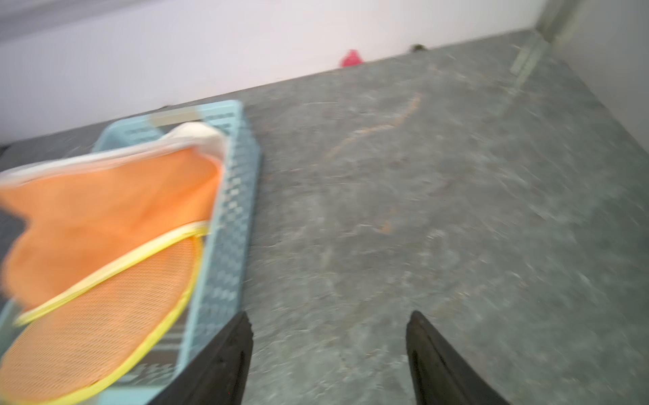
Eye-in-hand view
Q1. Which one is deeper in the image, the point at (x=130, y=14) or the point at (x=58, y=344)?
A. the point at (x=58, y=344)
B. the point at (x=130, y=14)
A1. B. the point at (x=130, y=14)

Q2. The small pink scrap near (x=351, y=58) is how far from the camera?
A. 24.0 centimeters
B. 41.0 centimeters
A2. B. 41.0 centimeters

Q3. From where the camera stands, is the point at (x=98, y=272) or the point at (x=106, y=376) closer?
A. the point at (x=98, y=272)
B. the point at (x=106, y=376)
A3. B. the point at (x=106, y=376)

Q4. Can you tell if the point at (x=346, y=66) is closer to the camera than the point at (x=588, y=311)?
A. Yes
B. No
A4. B. No

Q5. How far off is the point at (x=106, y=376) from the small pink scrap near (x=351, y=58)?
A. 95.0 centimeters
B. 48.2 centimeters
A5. B. 48.2 centimeters

